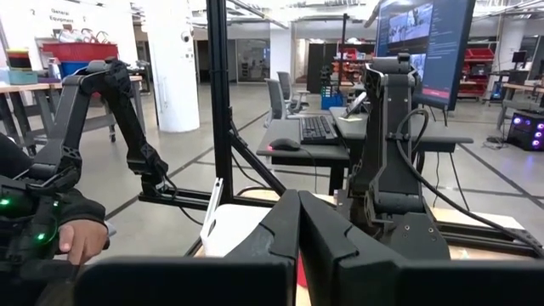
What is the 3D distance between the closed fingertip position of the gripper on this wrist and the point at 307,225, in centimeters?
2.6

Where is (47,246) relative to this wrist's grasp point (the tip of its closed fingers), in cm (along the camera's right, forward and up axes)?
(-38.1, 34.1, -13.5)

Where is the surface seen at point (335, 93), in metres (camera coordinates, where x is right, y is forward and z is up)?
(1.045, 4.556, 1.002)

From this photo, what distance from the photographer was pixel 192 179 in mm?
2921

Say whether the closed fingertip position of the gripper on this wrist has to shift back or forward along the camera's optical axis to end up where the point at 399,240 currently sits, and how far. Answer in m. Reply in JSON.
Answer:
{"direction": "forward", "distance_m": 0.178}

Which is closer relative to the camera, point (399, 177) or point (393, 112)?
point (399, 177)

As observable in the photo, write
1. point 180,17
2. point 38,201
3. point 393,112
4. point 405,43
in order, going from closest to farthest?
point 393,112, point 38,201, point 405,43, point 180,17

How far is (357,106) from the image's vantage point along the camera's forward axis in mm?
1274

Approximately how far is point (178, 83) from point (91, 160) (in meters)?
1.614

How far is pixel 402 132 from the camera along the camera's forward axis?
0.405 metres

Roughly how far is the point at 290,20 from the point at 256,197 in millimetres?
4937

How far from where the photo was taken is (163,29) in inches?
154.15

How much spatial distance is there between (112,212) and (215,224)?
6.968 feet

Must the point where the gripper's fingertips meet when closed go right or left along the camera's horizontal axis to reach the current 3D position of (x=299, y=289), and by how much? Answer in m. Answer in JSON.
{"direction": "right", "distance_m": 0.041}

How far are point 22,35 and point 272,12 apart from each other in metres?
3.905

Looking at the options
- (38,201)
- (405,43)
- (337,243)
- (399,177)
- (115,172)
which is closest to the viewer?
(337,243)

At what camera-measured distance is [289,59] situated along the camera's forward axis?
5.191 m

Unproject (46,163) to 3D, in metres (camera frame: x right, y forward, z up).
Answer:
(-0.422, 0.511, -0.018)

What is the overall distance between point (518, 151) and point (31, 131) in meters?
6.135

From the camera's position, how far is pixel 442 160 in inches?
136.81

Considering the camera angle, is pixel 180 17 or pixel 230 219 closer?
pixel 230 219

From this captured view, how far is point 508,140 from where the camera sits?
416.6cm

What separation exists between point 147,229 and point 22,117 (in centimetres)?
213.6

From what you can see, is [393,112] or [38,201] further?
[38,201]

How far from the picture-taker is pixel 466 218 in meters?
0.737

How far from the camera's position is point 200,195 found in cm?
82.9

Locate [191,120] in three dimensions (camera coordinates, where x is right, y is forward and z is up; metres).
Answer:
(-1.303, 4.472, 0.543)
